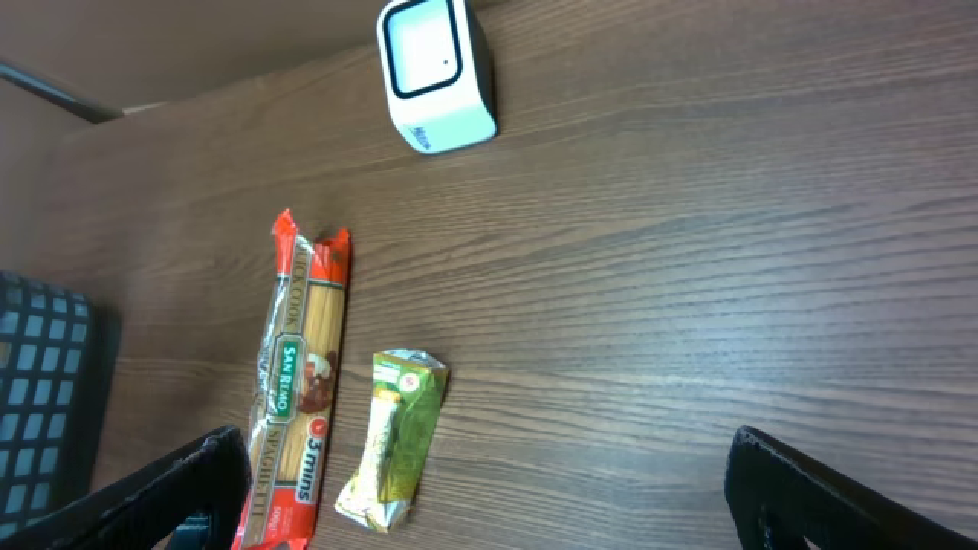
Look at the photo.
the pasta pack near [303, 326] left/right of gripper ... Left
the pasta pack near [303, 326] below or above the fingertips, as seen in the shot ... Above
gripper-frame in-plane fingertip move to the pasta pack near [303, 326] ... Left 168 millimetres / down 161 millimetres
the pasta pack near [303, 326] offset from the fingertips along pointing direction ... 319 millimetres
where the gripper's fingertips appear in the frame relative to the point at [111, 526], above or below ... Above
